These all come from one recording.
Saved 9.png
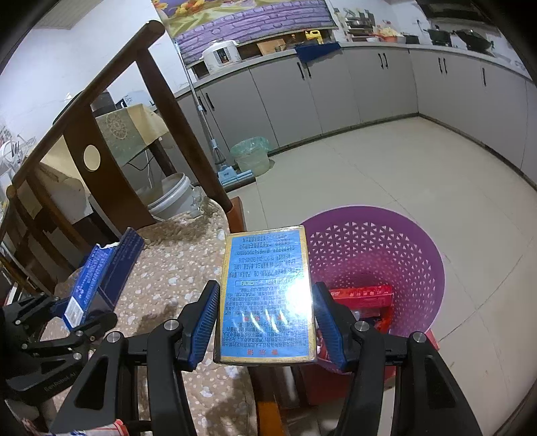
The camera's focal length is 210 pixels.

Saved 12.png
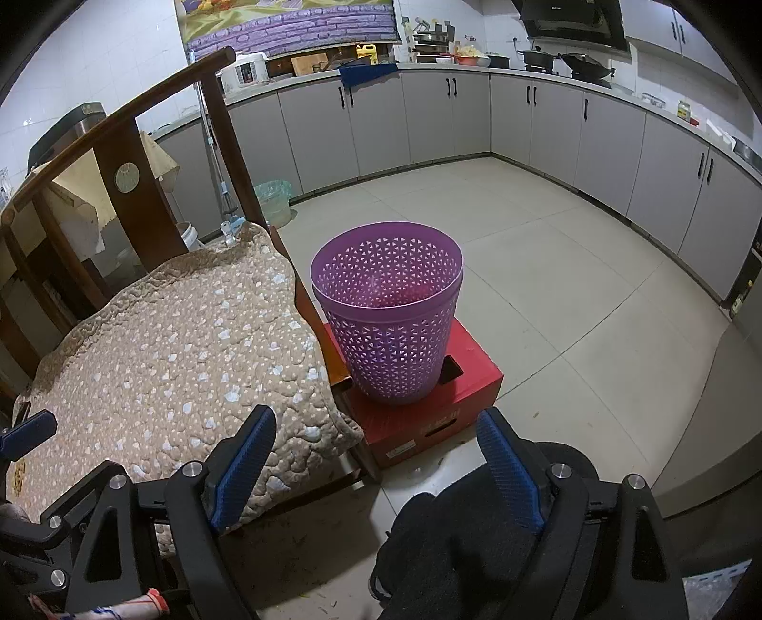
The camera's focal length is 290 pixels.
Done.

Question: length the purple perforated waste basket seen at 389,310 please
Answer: The length of the purple perforated waste basket seen at 389,310 is about 291 millimetres.

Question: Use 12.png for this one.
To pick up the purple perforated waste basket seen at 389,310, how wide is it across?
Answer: Width-wise, the purple perforated waste basket seen at 389,310 comes in at 185 millimetres.

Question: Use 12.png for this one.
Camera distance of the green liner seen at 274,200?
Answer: In camera coordinates, the green liner seen at 274,200 has a depth of 1333 millimetres.

